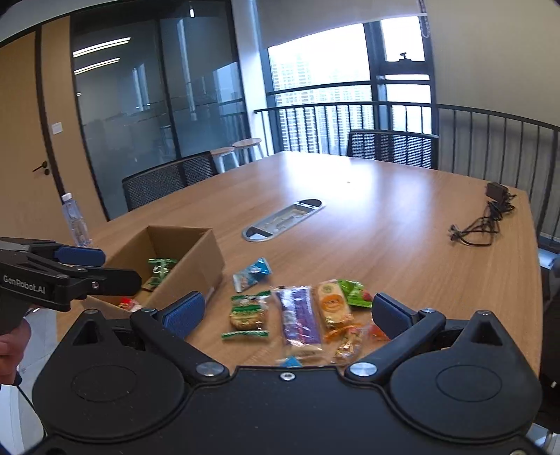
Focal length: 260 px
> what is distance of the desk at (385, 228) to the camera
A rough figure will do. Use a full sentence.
The desk at (385, 228) appears at a camera distance of 54 centimetres.
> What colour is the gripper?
Black
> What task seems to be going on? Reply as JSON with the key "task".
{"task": "moving small packets between the table and an open box"}
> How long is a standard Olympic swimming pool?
A standard Olympic swimming pool is 50 metres long.
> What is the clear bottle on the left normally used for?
It is normally used for holding water or another drink.
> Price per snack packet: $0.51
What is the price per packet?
$0.51
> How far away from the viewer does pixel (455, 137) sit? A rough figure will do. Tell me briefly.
The camera's distance to pixel (455, 137) comes out to 135 centimetres.
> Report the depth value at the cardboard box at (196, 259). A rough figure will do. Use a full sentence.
From the viewpoint of this photo, the cardboard box at (196, 259) is 36 centimetres away.
